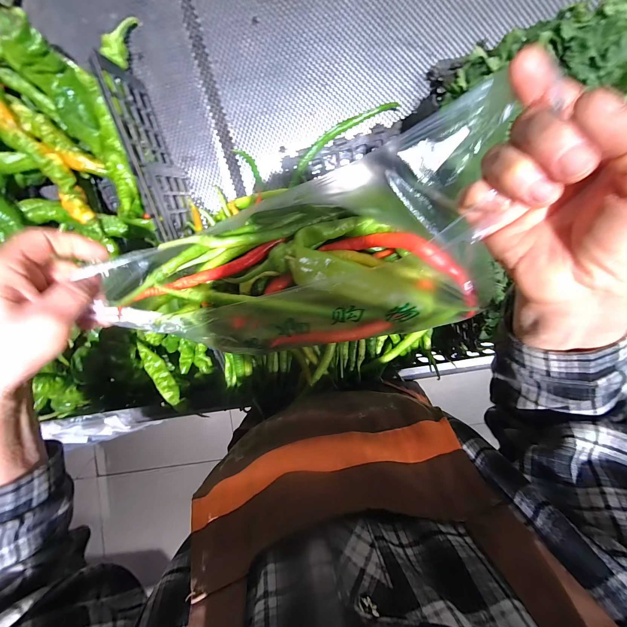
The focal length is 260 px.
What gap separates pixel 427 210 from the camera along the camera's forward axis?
0.697ft

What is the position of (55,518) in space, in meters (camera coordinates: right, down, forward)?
(-0.235, 0.187, 0.241)

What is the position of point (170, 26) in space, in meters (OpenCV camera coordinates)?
(-0.196, -0.392, 0.361)

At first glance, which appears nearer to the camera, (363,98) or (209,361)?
(363,98)

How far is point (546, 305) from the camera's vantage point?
0.538 ft

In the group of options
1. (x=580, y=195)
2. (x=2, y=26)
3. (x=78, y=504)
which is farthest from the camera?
(x=78, y=504)

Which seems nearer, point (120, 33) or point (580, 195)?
point (580, 195)

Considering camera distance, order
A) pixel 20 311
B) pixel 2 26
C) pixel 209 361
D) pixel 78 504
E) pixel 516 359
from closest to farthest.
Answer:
pixel 20 311, pixel 516 359, pixel 2 26, pixel 209 361, pixel 78 504

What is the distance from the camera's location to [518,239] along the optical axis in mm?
165

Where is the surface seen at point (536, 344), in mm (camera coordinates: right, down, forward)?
(165, 23, 196)

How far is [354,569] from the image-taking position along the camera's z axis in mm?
162

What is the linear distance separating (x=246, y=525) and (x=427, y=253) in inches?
10.91

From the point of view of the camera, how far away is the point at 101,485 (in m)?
1.548

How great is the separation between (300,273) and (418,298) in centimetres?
12.5

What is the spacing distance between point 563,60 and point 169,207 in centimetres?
47.2

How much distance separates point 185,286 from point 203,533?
220 mm

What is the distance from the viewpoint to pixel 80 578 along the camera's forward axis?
0.721ft

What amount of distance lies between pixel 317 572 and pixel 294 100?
0.538m

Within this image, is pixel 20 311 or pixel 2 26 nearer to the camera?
pixel 20 311

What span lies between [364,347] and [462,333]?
0.636ft

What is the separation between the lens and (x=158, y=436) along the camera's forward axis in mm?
1791

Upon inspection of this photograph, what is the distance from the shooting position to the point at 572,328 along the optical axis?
0.553 feet

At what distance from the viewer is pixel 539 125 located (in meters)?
0.131
